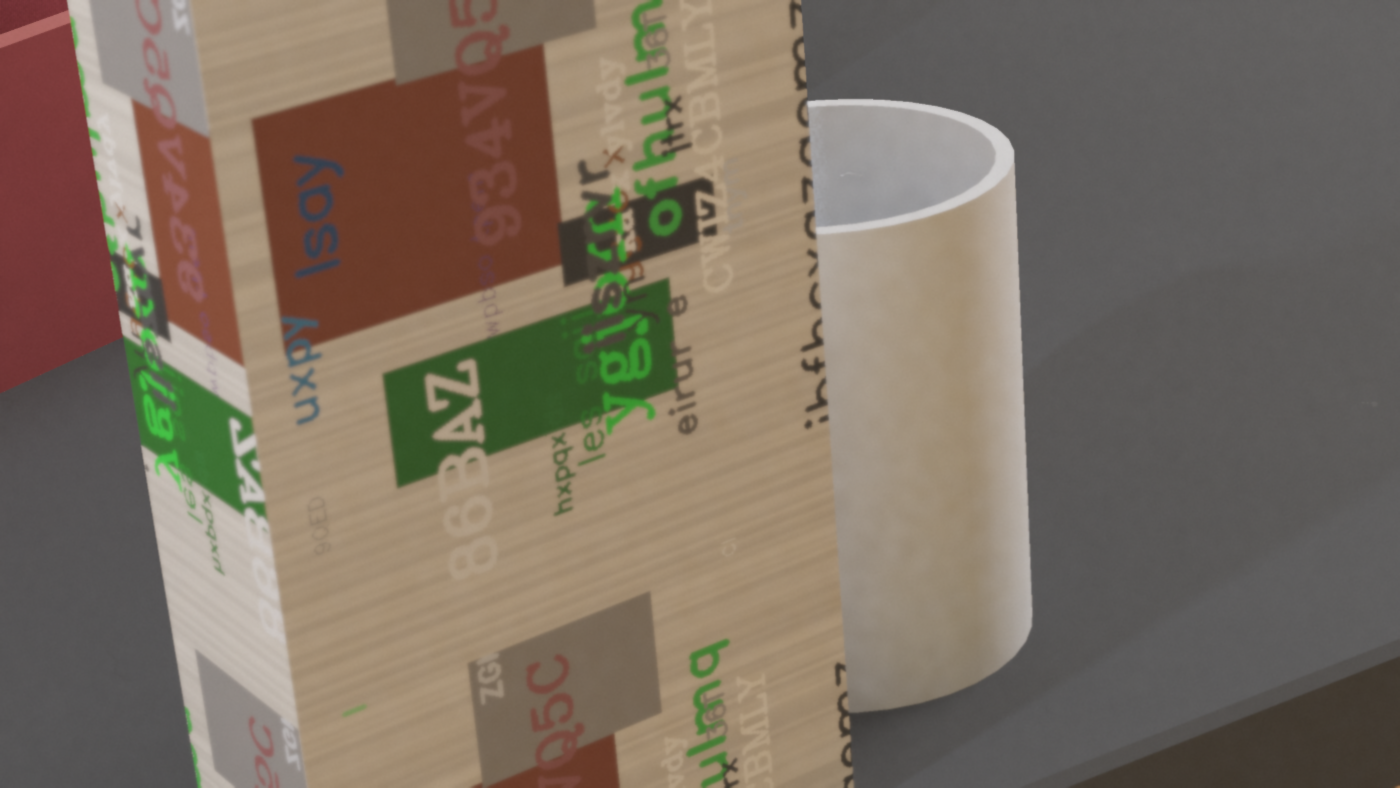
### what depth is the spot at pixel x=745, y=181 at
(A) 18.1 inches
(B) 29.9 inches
A

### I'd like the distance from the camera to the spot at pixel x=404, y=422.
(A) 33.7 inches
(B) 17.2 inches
B

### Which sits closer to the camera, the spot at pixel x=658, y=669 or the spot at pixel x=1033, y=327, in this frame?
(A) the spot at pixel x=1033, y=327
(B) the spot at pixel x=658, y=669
B

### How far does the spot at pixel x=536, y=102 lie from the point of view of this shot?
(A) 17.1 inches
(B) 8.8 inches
A

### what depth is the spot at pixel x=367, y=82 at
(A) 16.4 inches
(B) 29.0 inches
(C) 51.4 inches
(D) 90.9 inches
A

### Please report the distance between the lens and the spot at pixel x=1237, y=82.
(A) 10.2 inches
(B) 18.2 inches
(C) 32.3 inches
C

